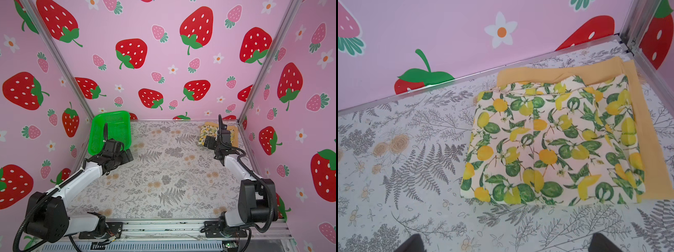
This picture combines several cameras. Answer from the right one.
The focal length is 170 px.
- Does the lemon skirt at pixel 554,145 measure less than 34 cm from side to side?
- yes
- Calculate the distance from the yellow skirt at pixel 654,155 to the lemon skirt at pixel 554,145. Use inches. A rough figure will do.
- 6 in
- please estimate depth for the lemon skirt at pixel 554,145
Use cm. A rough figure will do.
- 24 cm
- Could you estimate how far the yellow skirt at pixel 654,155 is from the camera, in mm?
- 243 mm
